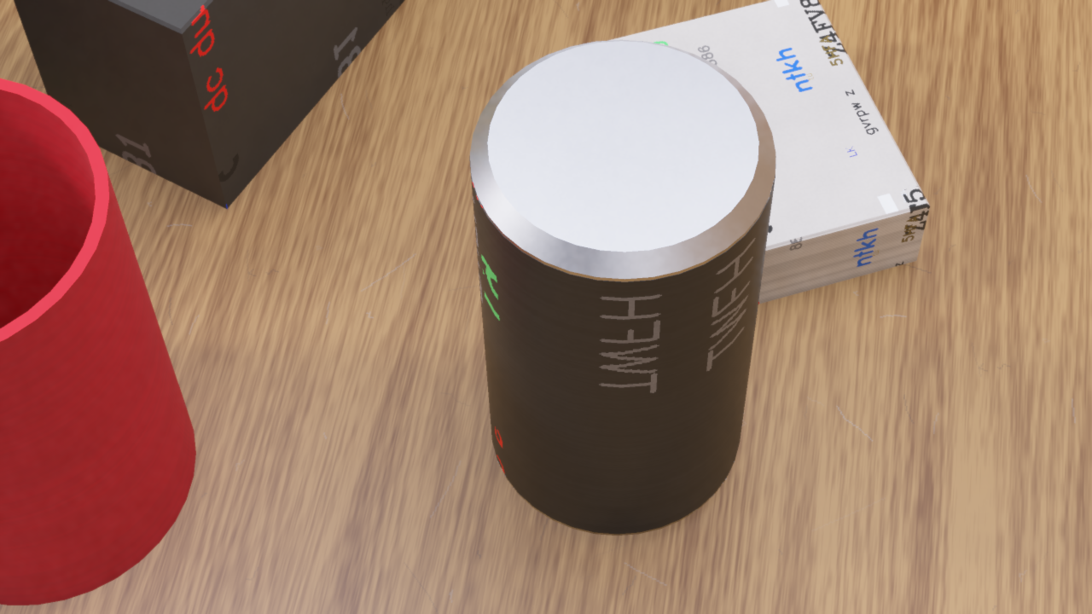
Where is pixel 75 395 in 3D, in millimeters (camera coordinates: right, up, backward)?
(-105, -20, -421)

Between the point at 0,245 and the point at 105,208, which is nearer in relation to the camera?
the point at 105,208

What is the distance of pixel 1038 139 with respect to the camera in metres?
0.56

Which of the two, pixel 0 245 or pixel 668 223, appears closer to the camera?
pixel 668 223

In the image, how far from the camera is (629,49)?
0.42 metres

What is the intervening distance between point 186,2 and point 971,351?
0.23 m

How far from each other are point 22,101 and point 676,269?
0.513 ft

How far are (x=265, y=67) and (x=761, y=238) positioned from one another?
0.604 ft

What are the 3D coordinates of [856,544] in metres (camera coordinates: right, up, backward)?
(0.080, -0.061, -0.486)

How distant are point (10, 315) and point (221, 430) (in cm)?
6.4

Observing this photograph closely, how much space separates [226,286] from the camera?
535 millimetres

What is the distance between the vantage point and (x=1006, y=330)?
52.2cm

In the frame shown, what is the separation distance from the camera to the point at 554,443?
0.45 meters

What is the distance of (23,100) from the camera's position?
430 millimetres

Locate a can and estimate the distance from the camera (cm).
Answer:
(619,278), 39.0 cm

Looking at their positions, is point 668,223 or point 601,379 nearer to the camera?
point 668,223

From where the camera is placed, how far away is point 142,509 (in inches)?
18.62

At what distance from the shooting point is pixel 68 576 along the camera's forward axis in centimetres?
47.2
